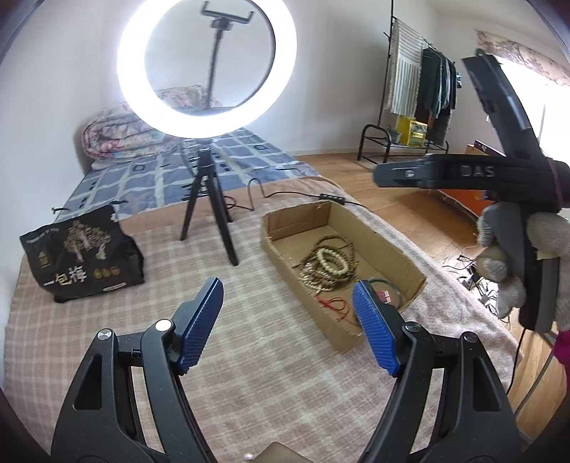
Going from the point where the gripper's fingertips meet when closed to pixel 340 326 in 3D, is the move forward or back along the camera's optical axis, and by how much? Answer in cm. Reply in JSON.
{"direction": "forward", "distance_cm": 9.1}

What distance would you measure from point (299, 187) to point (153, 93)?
1.595 feet

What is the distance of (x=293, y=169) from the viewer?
31.38 inches

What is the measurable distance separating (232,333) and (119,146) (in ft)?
3.390

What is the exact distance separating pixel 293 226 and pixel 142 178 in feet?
2.060

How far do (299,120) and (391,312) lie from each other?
1896mm

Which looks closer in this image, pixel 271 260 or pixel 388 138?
pixel 271 260

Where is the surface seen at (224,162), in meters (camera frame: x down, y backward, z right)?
(-0.247, -0.833, -0.244)

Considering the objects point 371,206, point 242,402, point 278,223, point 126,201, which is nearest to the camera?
point 242,402

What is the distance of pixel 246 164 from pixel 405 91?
1.758m

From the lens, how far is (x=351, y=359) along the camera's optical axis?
0.241 metres

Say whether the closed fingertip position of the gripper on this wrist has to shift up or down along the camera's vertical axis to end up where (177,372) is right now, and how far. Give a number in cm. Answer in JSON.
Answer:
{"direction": "down", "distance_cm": 1.8}

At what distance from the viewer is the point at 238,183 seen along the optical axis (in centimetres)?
66.7

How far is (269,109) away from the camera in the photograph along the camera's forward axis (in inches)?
61.62

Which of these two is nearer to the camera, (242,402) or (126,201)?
(242,402)

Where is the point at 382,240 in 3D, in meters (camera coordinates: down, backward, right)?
(0.028, -0.357, 0.169)

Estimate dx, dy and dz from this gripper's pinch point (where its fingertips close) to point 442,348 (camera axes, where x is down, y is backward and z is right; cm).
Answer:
(1.4, 7.1, 6.2)

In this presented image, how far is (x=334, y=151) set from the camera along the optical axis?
2.083 meters

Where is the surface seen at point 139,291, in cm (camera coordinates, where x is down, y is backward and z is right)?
(11.4, -29.7, -24.6)

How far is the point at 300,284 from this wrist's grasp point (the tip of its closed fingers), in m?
0.152

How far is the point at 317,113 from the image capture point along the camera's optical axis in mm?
1761

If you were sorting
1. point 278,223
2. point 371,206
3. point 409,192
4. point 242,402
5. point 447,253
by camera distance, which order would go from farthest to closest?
1. point 409,192
2. point 371,206
3. point 447,253
4. point 278,223
5. point 242,402

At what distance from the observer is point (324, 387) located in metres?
0.209

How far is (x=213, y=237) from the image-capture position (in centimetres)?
43.1

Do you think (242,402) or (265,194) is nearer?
(242,402)

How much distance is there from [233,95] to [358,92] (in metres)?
1.220

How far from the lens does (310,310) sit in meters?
0.284
